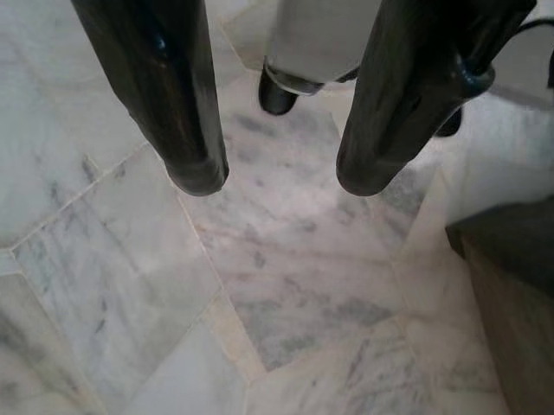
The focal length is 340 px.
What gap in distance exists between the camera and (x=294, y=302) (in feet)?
2.200

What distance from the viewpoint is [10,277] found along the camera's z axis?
24.80 inches

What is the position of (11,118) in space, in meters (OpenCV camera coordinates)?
(-0.470, -0.156, 0.592)

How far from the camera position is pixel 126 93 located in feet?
0.199

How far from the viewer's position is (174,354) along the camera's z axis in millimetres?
668

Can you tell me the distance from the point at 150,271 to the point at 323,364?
0.391 m

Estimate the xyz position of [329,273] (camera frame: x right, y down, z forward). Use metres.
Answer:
(0.097, 0.131, 0.669)

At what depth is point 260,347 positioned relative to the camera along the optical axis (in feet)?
2.223

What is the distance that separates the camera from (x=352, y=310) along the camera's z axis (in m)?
0.683

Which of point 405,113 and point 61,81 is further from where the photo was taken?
point 61,81

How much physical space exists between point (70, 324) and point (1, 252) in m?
0.182

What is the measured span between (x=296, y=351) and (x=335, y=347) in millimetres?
80

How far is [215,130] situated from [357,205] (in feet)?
1.949

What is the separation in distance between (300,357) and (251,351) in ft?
0.329

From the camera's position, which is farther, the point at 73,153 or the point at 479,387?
the point at 479,387

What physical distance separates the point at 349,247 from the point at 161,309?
0.382 meters

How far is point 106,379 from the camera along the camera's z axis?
0.668 metres

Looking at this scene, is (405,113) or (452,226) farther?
(452,226)

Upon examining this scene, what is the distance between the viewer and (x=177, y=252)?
2.109ft

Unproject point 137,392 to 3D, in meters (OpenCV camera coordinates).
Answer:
(-0.284, 0.372, 0.675)

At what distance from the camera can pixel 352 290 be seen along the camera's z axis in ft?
2.222

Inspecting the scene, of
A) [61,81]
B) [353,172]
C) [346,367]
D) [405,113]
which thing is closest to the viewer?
[405,113]

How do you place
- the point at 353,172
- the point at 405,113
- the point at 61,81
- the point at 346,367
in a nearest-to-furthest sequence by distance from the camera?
the point at 405,113
the point at 353,172
the point at 61,81
the point at 346,367
